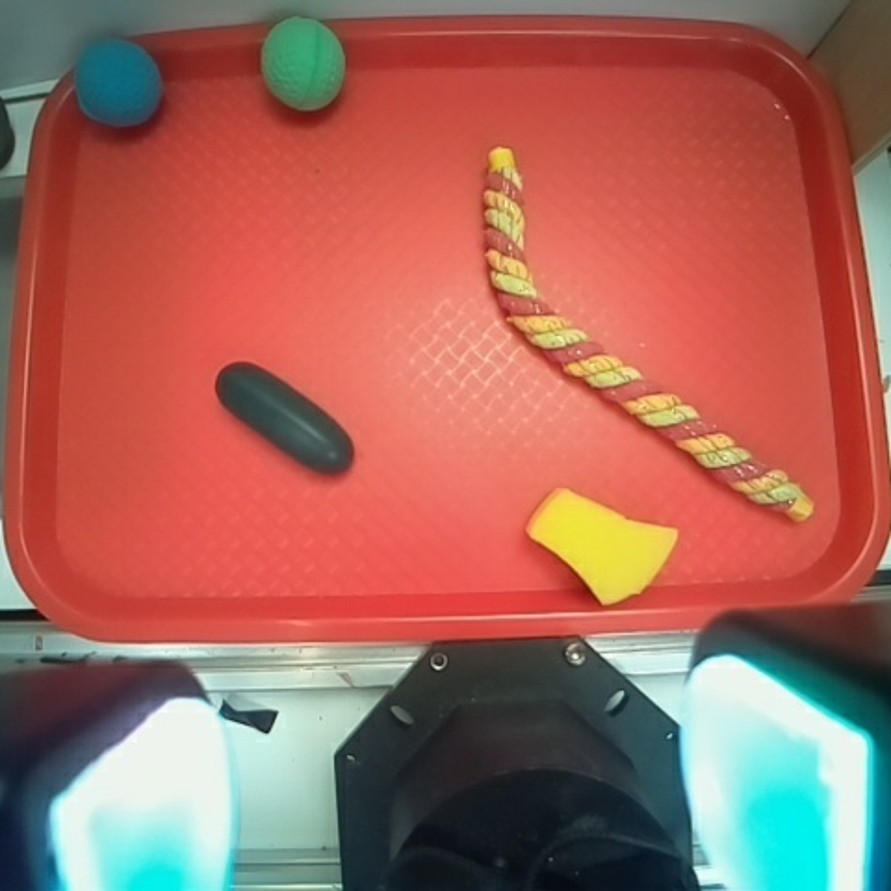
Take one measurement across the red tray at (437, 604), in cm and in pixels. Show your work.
Physical size ≈ 41.4 cm
Edges: (13, 342), (870, 316)
Size in the image = √((870 - 13)² + (342 - 316)²) = 857 px
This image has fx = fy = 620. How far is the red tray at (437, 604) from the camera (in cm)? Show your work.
Distance = focal length · physical size / size in the image = 620 · 41.4 / 857 = 30.0 cm
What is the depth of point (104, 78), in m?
0.28
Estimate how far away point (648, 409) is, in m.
0.28
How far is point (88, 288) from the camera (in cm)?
29.4
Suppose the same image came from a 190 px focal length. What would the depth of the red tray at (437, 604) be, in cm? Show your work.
Distance = focal length · physical size / size in the image = 190 · 41.4 / 857 = 9.2 cm
